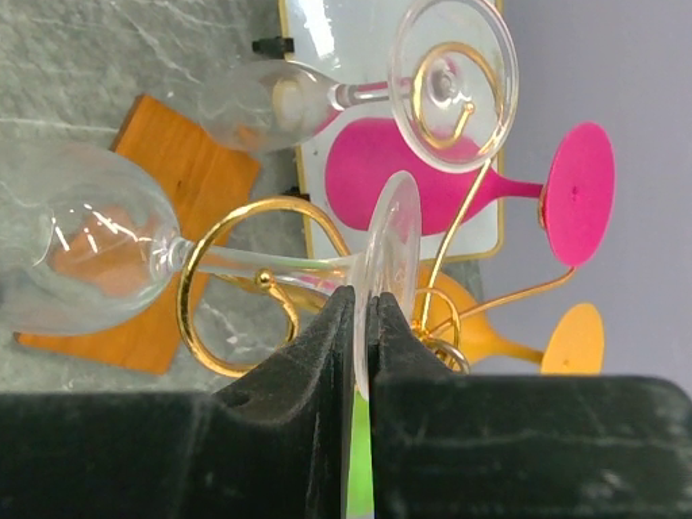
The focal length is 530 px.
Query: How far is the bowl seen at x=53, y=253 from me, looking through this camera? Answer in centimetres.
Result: 17.2 centimetres.
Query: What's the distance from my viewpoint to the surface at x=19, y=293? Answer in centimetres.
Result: 17.4 centimetres.
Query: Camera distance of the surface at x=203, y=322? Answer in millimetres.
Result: 523 millimetres.
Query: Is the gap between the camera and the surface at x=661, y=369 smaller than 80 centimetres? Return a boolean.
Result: True
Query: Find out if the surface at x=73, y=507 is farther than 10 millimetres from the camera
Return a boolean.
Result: True
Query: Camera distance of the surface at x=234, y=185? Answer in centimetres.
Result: 49.4 centimetres.
